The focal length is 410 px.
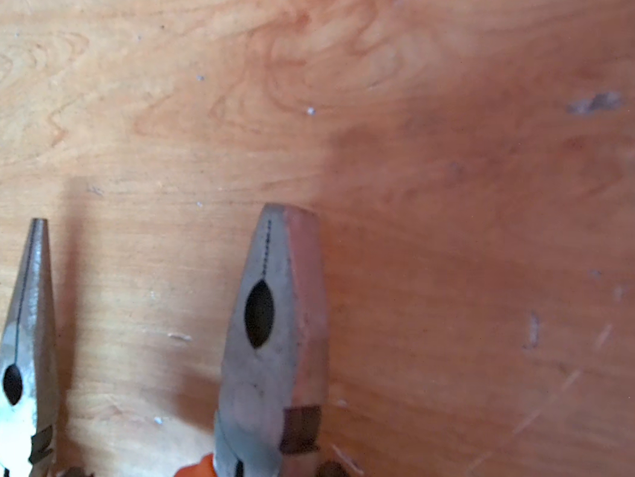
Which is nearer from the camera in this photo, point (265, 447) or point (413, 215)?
point (265, 447)

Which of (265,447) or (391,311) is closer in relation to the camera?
(265,447)

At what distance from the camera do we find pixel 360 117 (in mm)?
103

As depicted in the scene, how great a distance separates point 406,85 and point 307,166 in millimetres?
27

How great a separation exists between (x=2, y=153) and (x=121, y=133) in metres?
0.05

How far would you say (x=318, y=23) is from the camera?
0.347 feet

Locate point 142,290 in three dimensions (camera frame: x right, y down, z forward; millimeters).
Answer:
(-50, 14, 107)

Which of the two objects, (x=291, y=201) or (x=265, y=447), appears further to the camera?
(x=291, y=201)

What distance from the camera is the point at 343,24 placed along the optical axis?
105mm

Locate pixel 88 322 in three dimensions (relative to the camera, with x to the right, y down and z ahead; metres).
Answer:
(-0.069, 0.024, 0.109)

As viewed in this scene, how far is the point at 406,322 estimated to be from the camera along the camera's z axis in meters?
0.10

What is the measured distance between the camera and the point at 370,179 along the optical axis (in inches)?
4.03

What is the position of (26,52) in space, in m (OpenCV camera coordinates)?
(-0.096, -0.059, 0.117)

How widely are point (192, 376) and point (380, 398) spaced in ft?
0.15

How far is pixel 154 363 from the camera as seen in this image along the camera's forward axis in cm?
10.5

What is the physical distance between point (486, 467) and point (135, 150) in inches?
4.39

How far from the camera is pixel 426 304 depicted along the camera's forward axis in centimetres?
9.9

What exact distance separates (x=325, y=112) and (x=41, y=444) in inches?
4.48

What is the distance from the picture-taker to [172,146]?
4.27 inches

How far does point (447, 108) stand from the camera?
0.333ft

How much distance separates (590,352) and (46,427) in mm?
129
